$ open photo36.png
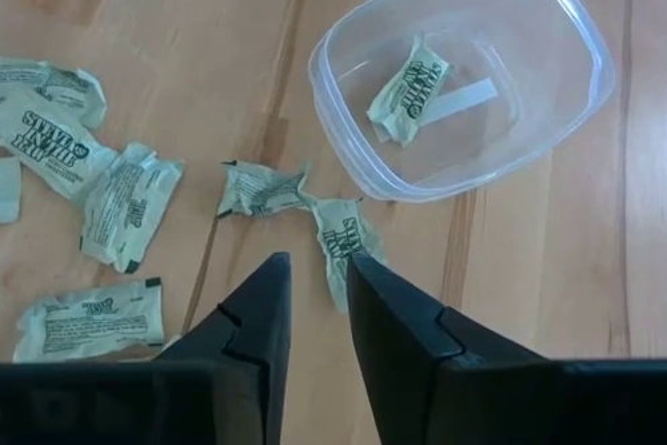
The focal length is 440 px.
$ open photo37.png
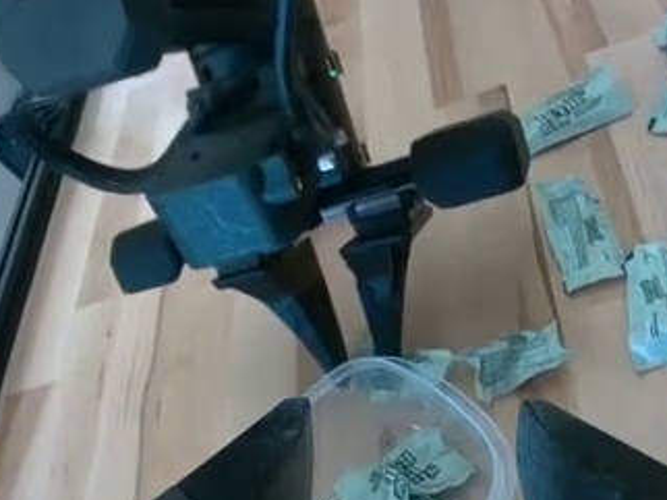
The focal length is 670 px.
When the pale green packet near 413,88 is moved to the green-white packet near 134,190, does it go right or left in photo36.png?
left
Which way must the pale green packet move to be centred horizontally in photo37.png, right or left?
left
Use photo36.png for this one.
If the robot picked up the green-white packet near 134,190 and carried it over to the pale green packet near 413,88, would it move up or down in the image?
up
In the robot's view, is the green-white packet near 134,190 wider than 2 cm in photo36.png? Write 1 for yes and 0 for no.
1
